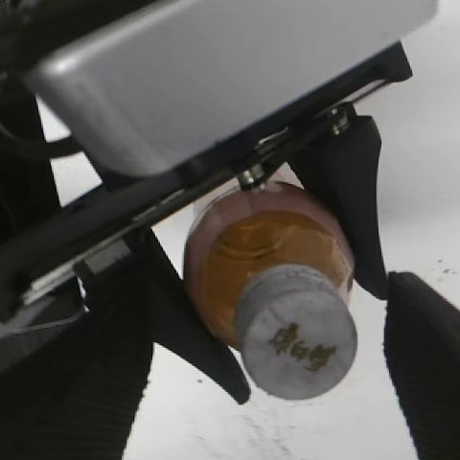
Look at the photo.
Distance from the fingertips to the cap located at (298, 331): 12 mm.
